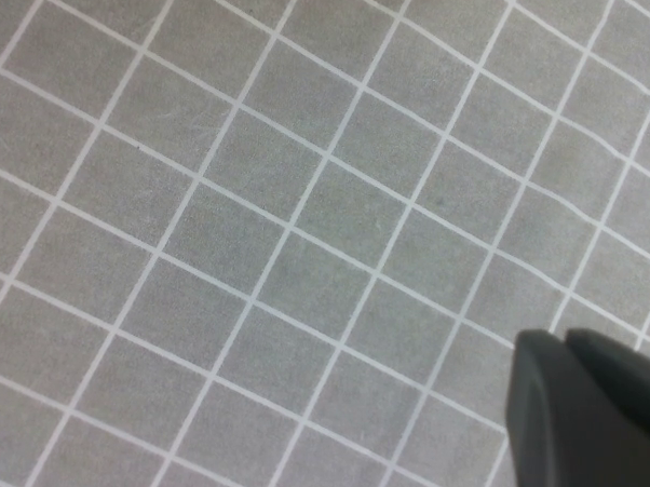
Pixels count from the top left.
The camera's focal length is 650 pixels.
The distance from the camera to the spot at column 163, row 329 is 294 mm.
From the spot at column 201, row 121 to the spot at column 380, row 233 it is 101 mm.
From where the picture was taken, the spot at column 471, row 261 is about 332 mm away.
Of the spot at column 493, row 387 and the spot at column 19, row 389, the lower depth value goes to the spot at column 19, row 389.
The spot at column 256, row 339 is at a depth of 303 mm.
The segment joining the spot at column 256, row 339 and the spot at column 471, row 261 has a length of 116 mm.
